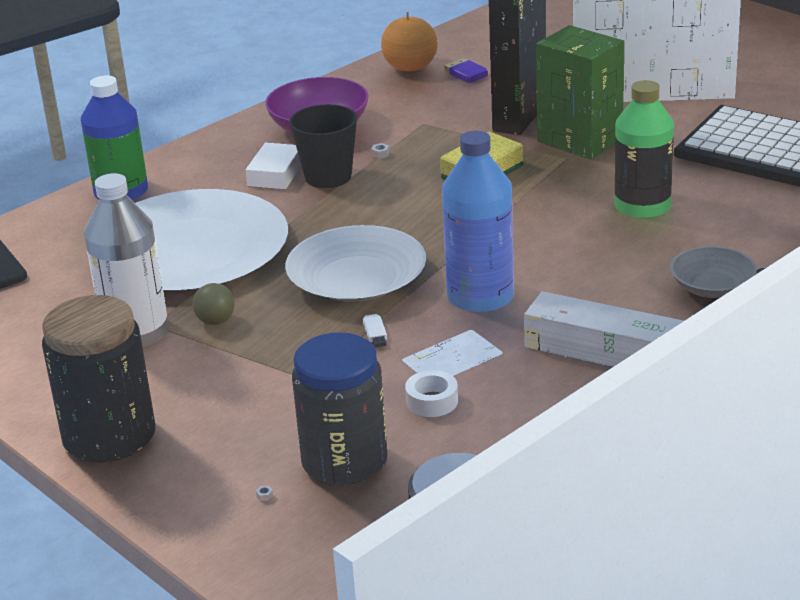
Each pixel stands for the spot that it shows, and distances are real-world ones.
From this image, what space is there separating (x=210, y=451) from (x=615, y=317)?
1.341 feet

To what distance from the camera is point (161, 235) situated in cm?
185.7

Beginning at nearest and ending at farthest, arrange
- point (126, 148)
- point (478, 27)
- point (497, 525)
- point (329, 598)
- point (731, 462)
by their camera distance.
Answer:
point (497, 525)
point (329, 598)
point (731, 462)
point (126, 148)
point (478, 27)

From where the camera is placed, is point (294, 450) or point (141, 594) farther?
point (141, 594)

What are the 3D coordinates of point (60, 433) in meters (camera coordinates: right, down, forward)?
(-0.313, 0.123, 1.528)

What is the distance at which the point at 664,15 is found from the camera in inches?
79.52

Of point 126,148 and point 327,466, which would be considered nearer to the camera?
point 327,466

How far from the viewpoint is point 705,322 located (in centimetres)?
134.3

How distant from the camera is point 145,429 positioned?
4.997ft

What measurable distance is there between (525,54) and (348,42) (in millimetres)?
1957

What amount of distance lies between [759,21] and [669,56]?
286 mm

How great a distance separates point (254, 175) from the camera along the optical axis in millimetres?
1942

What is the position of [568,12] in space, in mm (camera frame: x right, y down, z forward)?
(237, -404, 2334)

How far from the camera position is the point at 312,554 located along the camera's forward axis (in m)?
1.40

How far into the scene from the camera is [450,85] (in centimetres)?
215.5

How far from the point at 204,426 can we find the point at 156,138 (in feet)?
6.74

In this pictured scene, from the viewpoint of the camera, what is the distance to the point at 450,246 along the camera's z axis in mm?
1674
